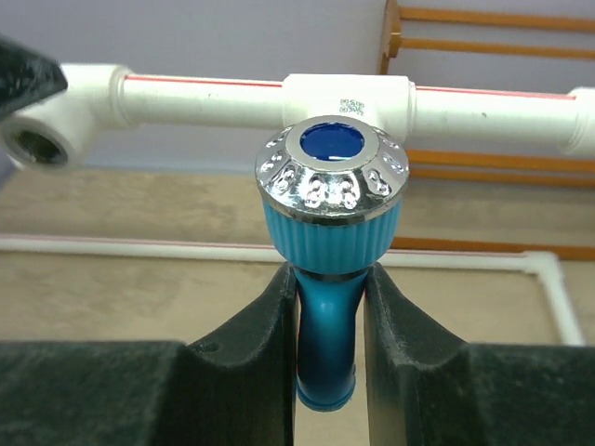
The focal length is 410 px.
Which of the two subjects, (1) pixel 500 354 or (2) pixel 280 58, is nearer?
(1) pixel 500 354

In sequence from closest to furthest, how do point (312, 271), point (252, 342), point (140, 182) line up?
point (252, 342) < point (312, 271) < point (140, 182)

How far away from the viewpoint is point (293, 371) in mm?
111

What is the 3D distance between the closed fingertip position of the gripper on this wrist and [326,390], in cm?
4.2

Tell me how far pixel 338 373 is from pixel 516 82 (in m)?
0.594

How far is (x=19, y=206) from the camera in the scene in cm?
73.9

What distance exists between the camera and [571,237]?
603 mm

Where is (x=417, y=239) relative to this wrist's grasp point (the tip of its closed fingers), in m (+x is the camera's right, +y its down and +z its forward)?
(0.171, 0.007, 0.452)

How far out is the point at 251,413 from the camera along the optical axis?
60mm

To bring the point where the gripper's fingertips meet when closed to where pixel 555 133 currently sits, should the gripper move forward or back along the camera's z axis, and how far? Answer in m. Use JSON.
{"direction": "forward", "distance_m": 0.026}

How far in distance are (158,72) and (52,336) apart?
40.8 centimetres

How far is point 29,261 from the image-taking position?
0.650 m

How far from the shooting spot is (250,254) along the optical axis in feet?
1.989

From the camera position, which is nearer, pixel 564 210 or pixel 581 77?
pixel 581 77

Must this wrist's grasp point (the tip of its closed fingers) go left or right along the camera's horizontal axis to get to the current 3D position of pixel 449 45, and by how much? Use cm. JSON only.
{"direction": "right", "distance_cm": 15.9}

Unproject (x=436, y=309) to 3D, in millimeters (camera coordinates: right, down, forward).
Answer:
(193, 120, 541)

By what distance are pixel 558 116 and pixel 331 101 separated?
0.105 m

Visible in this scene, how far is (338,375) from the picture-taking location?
0.128 m

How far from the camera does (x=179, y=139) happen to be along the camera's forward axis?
74.2cm

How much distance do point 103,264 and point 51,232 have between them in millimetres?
127

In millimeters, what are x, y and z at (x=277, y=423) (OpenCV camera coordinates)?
(-4, 41, 82)

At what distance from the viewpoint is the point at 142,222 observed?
693 mm

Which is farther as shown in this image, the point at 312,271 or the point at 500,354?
the point at 312,271

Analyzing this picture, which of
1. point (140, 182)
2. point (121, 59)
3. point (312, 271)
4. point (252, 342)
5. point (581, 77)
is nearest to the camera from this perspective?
point (252, 342)

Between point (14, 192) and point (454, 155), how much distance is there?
29.46 inches

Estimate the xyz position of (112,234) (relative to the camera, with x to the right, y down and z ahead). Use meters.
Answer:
(-0.294, 0.019, 0.678)

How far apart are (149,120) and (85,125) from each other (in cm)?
2.9
